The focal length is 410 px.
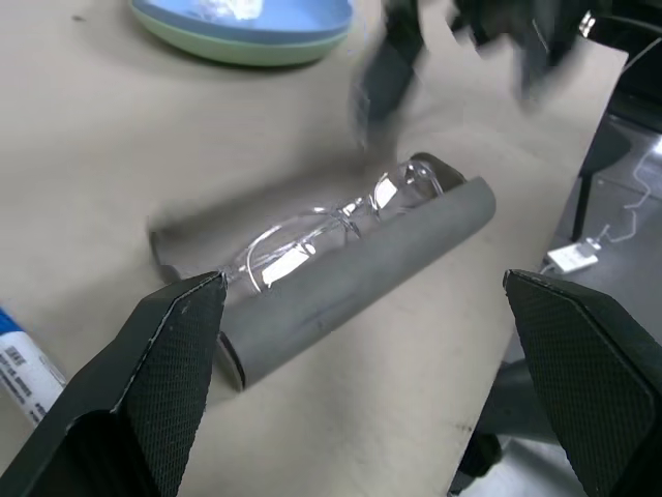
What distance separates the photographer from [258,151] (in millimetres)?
243

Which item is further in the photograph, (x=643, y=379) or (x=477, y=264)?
(x=477, y=264)

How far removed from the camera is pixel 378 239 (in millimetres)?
171

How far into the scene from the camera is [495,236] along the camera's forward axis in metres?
0.229

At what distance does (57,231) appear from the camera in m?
0.179

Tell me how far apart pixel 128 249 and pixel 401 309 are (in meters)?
0.124

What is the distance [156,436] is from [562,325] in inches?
2.95

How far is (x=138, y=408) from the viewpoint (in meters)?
0.059

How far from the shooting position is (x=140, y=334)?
0.218 ft

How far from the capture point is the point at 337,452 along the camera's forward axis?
0.137 metres

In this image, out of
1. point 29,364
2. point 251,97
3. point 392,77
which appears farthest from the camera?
point 251,97

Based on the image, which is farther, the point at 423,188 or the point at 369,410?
the point at 423,188

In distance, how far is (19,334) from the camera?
13.5 cm

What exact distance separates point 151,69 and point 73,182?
0.418ft

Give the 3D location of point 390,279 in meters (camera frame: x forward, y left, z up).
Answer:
(0.170, -0.024, -0.012)

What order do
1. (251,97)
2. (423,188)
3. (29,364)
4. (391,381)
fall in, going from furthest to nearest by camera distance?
(251,97) > (423,188) > (391,381) > (29,364)

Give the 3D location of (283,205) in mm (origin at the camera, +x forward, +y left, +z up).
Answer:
(215, 26, 24)

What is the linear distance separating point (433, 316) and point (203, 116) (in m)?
0.188

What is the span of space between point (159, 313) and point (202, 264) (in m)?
0.111

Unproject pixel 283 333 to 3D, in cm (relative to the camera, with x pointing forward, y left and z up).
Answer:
(14.0, 1.7, -2.9)

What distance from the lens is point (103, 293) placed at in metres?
0.162

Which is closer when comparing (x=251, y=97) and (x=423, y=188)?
(x=423, y=188)

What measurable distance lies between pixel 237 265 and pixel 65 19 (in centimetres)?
28.6
